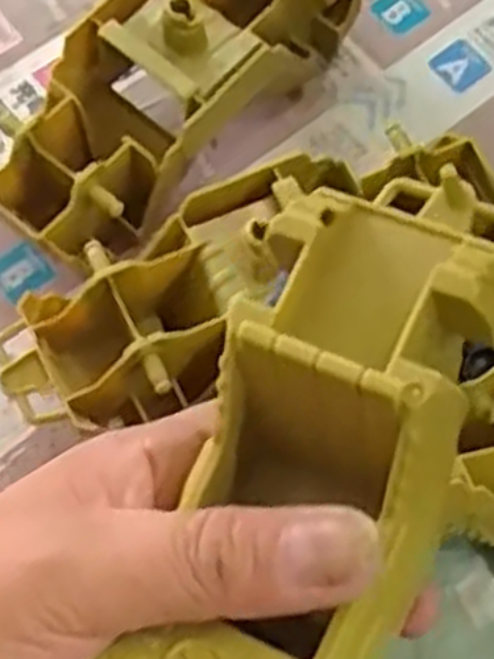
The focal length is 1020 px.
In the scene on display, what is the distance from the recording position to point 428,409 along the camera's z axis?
201 mm

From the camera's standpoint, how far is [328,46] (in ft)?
1.41

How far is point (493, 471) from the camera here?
30.4 centimetres

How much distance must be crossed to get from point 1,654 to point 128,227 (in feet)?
0.70

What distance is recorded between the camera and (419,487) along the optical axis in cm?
21.2

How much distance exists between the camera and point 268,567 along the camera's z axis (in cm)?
20.0

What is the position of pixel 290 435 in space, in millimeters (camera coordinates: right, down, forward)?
(10, 24, 228)

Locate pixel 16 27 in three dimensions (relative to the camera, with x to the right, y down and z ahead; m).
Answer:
(-0.094, -0.122, 0.451)

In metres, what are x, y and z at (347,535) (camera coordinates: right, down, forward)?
(0.020, 0.041, 0.200)

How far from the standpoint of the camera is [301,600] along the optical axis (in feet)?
0.66

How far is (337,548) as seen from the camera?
19.9 cm

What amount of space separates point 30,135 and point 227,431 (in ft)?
0.58

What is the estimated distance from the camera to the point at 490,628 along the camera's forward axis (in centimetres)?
32.8

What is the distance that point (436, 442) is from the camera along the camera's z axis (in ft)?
0.69
